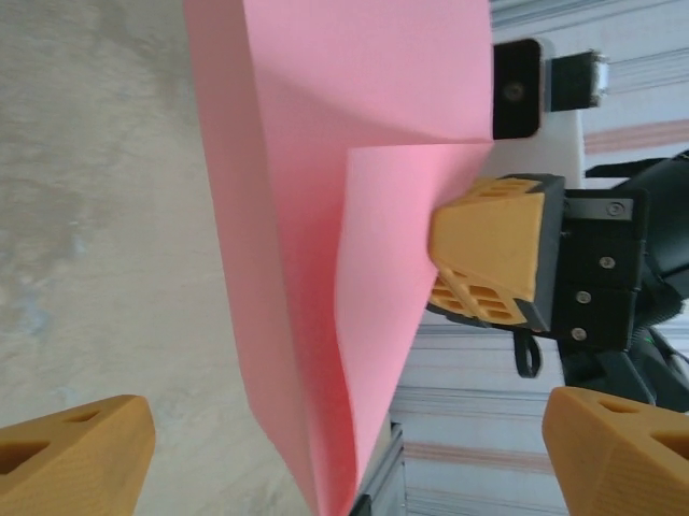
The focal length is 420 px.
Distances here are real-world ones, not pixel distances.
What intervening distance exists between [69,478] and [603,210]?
196 mm

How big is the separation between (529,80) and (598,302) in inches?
3.89

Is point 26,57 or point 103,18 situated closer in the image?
point 26,57

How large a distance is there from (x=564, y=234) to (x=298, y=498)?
0.377 metres

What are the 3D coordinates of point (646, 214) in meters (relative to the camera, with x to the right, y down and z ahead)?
(0.124, -0.017, 0.169)

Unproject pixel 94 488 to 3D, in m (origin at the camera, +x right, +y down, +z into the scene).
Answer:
(-0.044, 0.042, 0.074)

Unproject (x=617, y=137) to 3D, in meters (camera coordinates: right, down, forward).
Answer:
(0.423, -0.181, 0.634)

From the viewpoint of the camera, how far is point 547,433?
0.305 feet

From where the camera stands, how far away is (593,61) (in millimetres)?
173

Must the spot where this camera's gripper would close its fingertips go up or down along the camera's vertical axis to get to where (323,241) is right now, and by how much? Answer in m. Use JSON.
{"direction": "up", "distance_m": 0.037}

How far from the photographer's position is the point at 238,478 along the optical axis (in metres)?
0.334

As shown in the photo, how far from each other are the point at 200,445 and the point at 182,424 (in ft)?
0.090

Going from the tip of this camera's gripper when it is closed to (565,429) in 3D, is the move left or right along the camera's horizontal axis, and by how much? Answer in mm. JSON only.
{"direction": "right", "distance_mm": 46}

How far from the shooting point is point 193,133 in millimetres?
309

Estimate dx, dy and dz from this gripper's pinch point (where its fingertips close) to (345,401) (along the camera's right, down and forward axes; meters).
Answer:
(0.000, 0.000, 0.003)

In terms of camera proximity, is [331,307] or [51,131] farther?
[51,131]

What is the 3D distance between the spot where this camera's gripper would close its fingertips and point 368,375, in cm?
1.2

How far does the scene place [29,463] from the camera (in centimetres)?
6.4

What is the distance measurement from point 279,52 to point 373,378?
0.253 ft

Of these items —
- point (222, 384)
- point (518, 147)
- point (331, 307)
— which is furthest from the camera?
point (222, 384)

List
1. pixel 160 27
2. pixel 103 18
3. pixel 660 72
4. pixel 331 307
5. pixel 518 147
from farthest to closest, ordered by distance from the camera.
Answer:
pixel 660 72
pixel 160 27
pixel 103 18
pixel 518 147
pixel 331 307

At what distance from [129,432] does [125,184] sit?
0.203m

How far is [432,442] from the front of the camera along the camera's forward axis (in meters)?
0.763

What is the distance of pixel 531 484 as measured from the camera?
71.0cm

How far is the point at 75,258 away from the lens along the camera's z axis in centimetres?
22.0

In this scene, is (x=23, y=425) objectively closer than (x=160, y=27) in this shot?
Yes

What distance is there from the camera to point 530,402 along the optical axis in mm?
700
